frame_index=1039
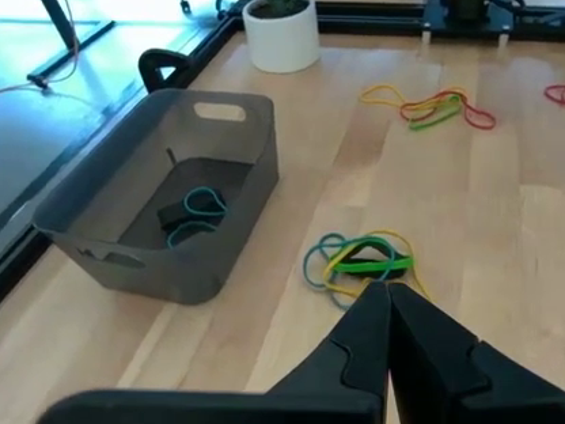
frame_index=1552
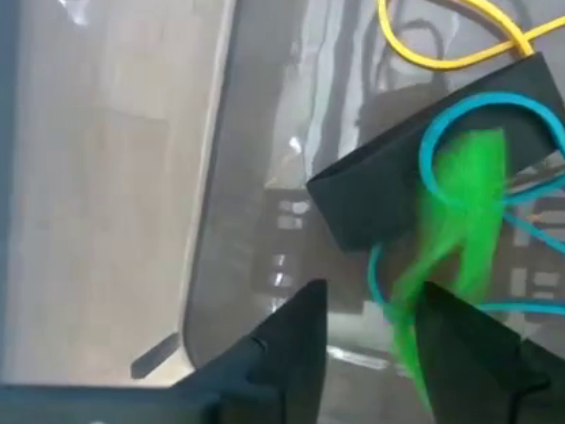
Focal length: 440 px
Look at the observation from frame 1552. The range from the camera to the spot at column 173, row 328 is 14.3 cm.
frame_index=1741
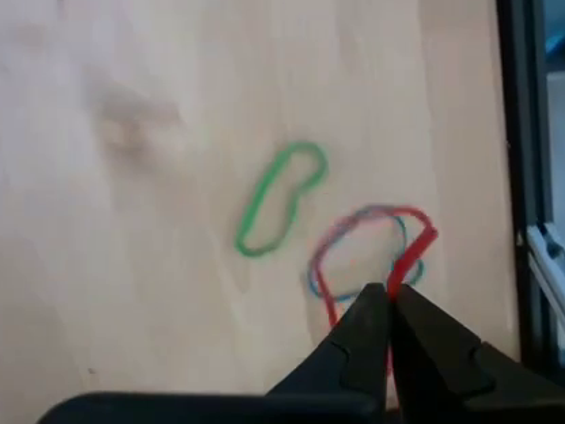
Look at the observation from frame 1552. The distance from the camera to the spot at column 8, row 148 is 15.2 cm.
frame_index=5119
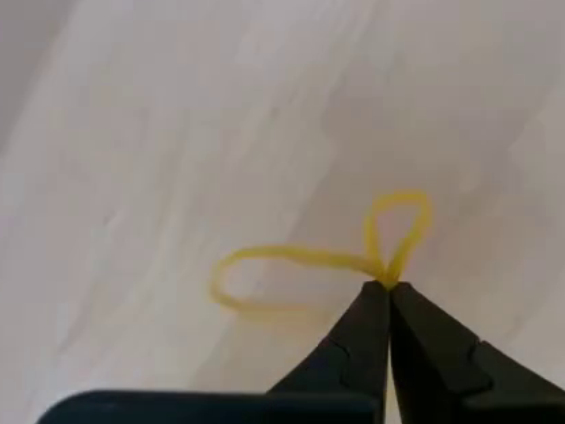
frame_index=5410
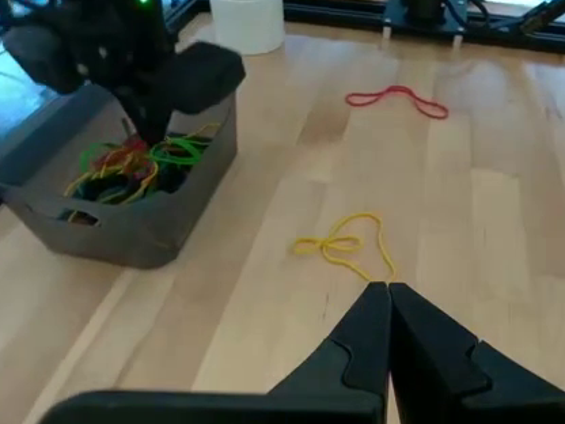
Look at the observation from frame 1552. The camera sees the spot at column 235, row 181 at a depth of 12.9 cm.
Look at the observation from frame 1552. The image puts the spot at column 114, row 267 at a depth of 14.8 cm.
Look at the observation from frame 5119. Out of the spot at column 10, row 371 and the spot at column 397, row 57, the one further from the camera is the spot at column 10, row 371.
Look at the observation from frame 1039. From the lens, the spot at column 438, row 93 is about 53.6 cm away.
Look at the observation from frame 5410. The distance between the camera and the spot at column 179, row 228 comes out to 36.6 cm.
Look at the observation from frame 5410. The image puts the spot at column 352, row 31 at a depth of 68.7 cm.
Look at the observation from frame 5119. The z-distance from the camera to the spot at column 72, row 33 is 14.1 cm.
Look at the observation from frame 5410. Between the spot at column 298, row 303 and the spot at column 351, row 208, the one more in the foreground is the spot at column 298, row 303.
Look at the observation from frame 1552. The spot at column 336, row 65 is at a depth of 11.7 cm.
